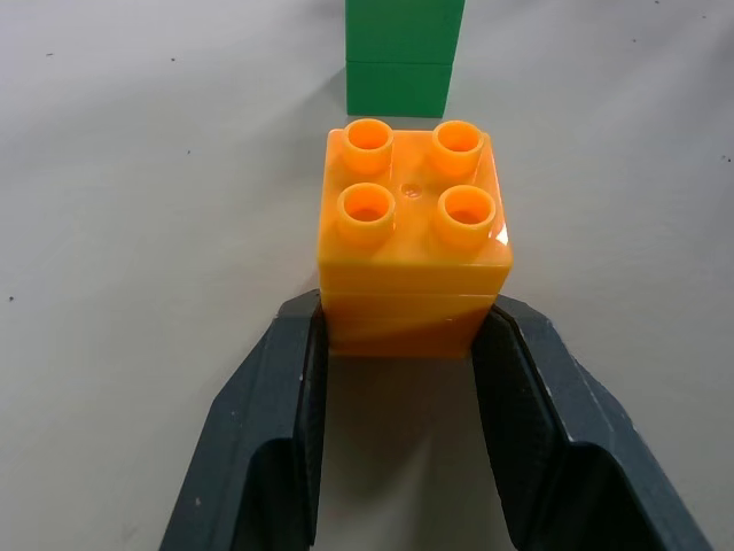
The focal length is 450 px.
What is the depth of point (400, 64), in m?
0.137
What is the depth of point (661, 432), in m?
0.083
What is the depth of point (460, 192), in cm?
7.8
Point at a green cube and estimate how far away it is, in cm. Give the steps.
Location: (405, 46)
Opposite edges: (345, 59), (453, 59)
Apparent size = 453 - 345 = 108 px
Physical size: about 3.2 cm
Depth = focal length * physical size / apparent size = 450 * 3.2 / 108 = 13.3 cm
